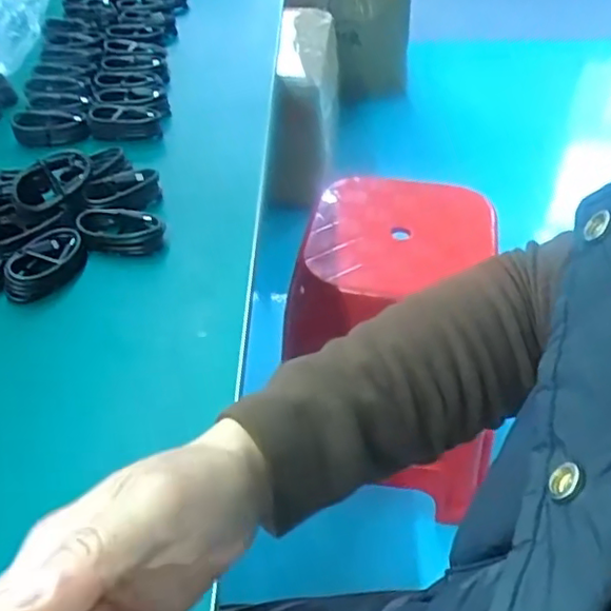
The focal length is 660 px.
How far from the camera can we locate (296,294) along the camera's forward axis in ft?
3.136

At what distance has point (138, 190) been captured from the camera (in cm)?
57.8

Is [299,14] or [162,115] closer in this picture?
[162,115]

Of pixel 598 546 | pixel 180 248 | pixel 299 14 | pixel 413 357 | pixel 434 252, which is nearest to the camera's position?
pixel 598 546

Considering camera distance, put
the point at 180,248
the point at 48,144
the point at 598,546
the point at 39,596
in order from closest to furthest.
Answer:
the point at 598,546, the point at 39,596, the point at 180,248, the point at 48,144

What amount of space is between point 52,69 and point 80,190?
10.19 inches

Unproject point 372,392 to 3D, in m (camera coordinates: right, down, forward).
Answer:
(0.030, 0.039, 0.297)

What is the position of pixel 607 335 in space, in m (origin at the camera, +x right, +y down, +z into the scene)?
(0.086, 0.009, 0.186)

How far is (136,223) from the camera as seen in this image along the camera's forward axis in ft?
1.802

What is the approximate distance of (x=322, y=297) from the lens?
0.957 meters

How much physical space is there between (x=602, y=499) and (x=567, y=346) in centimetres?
4.8

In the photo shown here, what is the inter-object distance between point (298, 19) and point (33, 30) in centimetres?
104.1

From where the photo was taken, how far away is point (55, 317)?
1.566 feet

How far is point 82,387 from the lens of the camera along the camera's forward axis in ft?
1.453

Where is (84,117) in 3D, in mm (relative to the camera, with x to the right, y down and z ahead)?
(-222, -189, 663)

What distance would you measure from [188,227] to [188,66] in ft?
0.943

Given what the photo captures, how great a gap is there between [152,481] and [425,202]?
0.863 metres

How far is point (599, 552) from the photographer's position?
16.2 centimetres

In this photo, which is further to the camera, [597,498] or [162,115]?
[162,115]

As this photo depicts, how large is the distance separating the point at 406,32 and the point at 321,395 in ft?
7.383

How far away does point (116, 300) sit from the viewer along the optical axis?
19.49 inches

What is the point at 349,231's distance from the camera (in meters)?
0.979

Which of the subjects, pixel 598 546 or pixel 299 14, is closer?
pixel 598 546
